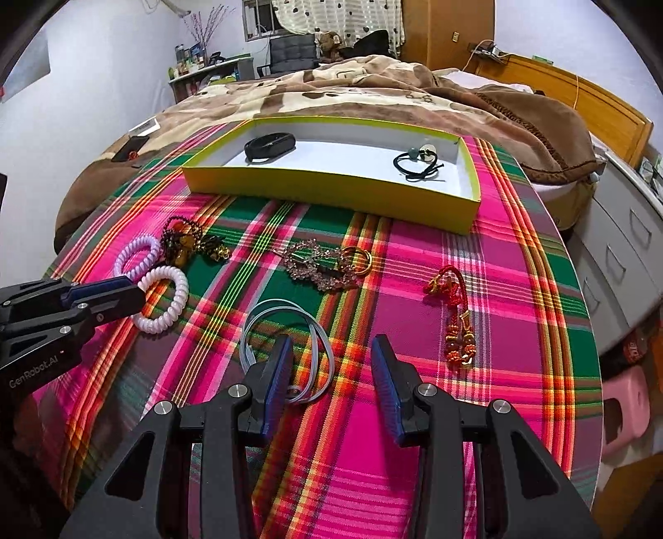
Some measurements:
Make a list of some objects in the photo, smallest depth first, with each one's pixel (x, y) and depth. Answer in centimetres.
red beaded bracelet: [460, 348], 11.8 cm
white coil hair tie: [156, 326], 13.4 cm
white coil hair tie: [262, 309], 14.6 cm
white coil hair tie: [139, 243], 18.6 cm
black cord bracelet: [410, 176], 22.6 cm
black wristband: [272, 145], 25.9 cm
brown blanket: [180, 114], 71.5 cm

